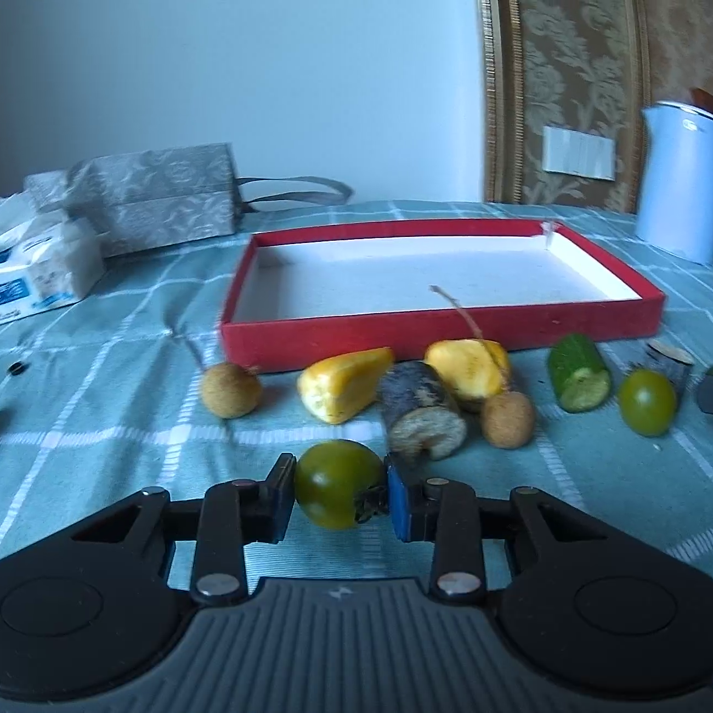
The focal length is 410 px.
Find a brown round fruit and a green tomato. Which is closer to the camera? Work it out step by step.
Brown round fruit: pixel (229, 389), depth ≈ 19.6 cm
Green tomato: pixel (333, 471), depth ≈ 13.1 cm
Comparison: 13.1 < 19.6
Answer: green tomato
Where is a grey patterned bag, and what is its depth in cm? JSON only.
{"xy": [147, 199], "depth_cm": 43.0}
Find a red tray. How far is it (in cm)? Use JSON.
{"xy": [311, 295], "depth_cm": 31.8}
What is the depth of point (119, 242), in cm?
43.2
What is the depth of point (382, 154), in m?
0.699
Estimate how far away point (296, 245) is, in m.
0.378
